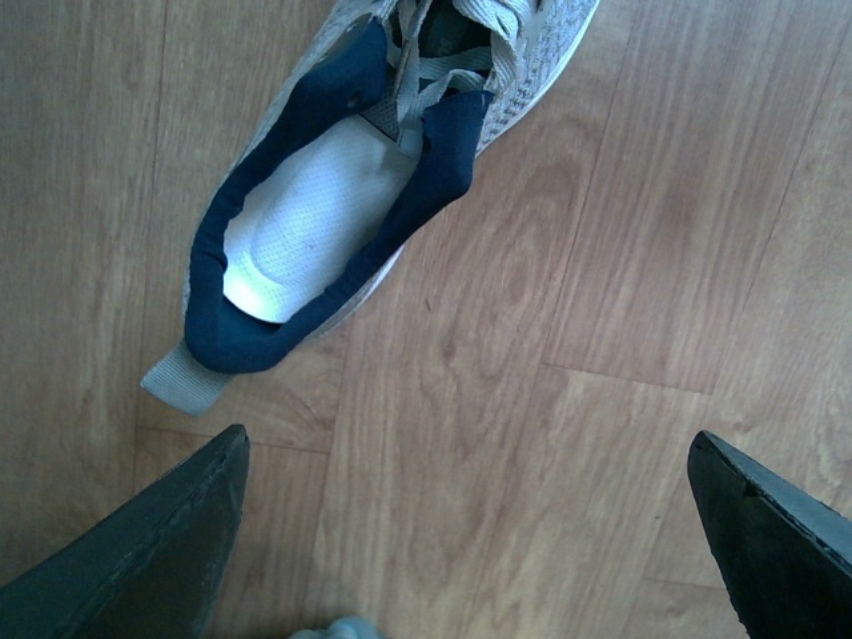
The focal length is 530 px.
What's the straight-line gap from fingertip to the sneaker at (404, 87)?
I'd put it at 12.3 cm.
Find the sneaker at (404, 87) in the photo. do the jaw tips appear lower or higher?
The jaw tips are lower in the photo.
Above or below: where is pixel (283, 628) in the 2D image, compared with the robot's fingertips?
Pixel (283, 628) appears below the robot's fingertips in the 2D image.
